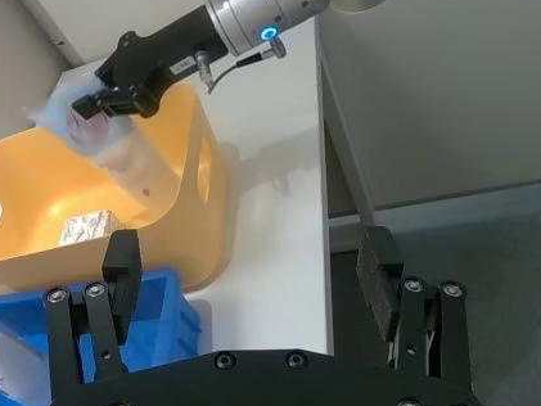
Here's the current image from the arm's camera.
What's the camera depth reading for the spot at (117, 144)? Reply in plain English.
0.454 m, roughly.
farther from camera: the spot at (386, 100) than the spot at (364, 383)? Write 1 for yes and 0 for no.
1
Now determine: the spot at (338, 73) or the spot at (37, 229), which is farther from the camera? Reply in plain English.
The spot at (338, 73), I'd say.
dist the spot at (338, 73) to the spot at (302, 208)? Reply in plain English.
I'd say 0.502 m.
The spot at (302, 208) or the spot at (468, 121), which one's closer? Reply in plain English.
The spot at (302, 208), I think.
What distance is there between the spot at (37, 229) and the spot at (364, 383)? Reply in plain English.
Best guess: 0.543 m.
How far off is the spot at (117, 144) from the spot at (468, 121)? Reply in plain English.
The distance is about 0.834 m.
